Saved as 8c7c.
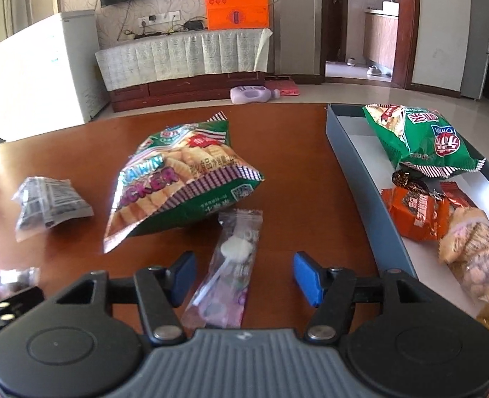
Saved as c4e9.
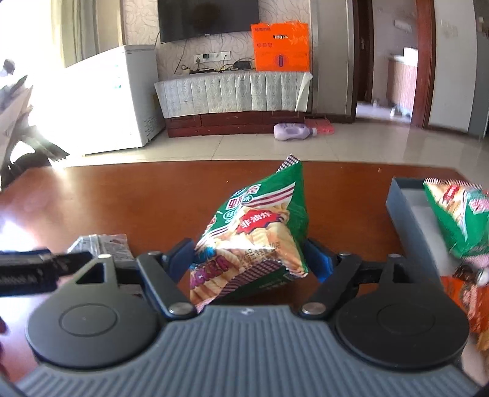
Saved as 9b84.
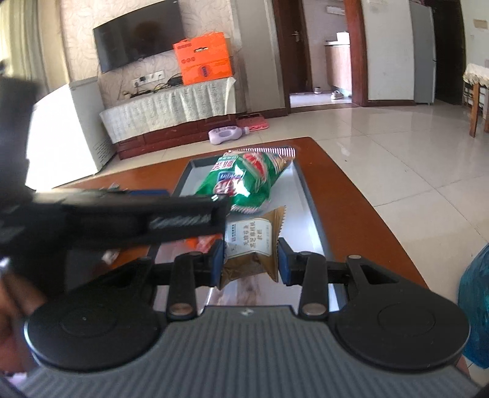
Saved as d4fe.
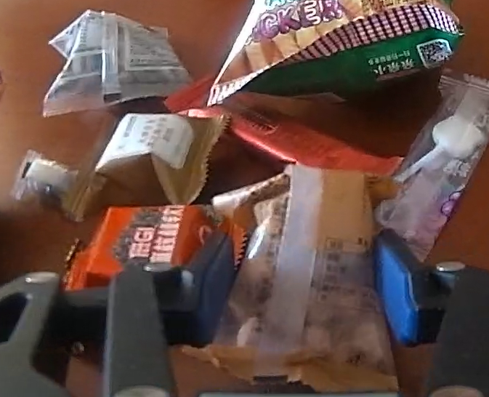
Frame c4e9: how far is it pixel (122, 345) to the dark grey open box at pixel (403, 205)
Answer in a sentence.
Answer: From pixel (122, 345) to the dark grey open box at pixel (403, 205) it is 25.8 cm.
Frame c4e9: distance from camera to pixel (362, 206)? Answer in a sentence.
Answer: Pixel (362, 206) appears at a camera distance of 26.6 cm.
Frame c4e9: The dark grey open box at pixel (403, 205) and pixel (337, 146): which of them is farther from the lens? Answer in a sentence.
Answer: Between the dark grey open box at pixel (403, 205) and pixel (337, 146), the greater distance from the camera belongs to pixel (337, 146).
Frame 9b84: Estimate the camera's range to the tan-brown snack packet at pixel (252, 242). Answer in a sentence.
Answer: The distance from the camera to the tan-brown snack packet at pixel (252, 242) is 12.4 cm.
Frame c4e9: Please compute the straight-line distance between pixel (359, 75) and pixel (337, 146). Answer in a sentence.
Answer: As the crow flies, pixel (359, 75) to pixel (337, 146) is 222.8 cm.
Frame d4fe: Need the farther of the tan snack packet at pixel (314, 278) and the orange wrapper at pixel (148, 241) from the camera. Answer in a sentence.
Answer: Between the tan snack packet at pixel (314, 278) and the orange wrapper at pixel (148, 241), the one lying at greater depth is the orange wrapper.
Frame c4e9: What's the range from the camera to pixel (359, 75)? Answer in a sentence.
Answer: From the look of it, pixel (359, 75) is 288.3 cm from the camera.
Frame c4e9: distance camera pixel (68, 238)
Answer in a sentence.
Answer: In camera coordinates, pixel (68, 238) has a depth of 23.5 cm.
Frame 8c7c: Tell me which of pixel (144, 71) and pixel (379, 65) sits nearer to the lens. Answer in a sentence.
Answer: Checking pixel (144, 71) against pixel (379, 65), the one with less depth is pixel (144, 71).
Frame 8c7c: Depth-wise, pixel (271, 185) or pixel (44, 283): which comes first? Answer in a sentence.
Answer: Of pixel (271, 185) and pixel (44, 283), the lower depth value goes to pixel (44, 283).
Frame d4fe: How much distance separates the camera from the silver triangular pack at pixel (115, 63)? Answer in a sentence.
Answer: Looking through the camera, the silver triangular pack at pixel (115, 63) is about 28.3 cm away.
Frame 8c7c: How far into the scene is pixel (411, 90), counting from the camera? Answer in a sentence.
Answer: The camera sees pixel (411, 90) at a depth of 211.5 cm.
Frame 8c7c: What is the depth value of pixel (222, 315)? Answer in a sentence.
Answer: Measured from the camera, pixel (222, 315) is 14.2 cm away.
